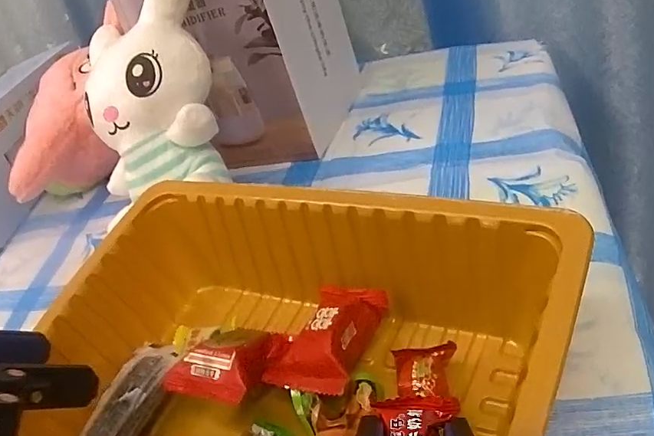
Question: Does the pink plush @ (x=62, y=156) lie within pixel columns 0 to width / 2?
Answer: Yes.

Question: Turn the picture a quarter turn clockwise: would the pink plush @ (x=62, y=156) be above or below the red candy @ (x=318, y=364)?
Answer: Above.

